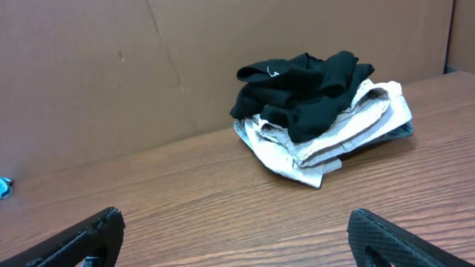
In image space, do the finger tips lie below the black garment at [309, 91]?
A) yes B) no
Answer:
A
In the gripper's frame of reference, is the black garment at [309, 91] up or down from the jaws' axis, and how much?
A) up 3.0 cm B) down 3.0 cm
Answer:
B
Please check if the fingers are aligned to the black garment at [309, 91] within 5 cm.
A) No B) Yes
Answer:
A
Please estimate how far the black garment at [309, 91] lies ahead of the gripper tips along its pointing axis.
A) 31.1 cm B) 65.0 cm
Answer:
A
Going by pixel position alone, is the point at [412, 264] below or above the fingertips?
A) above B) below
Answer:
B
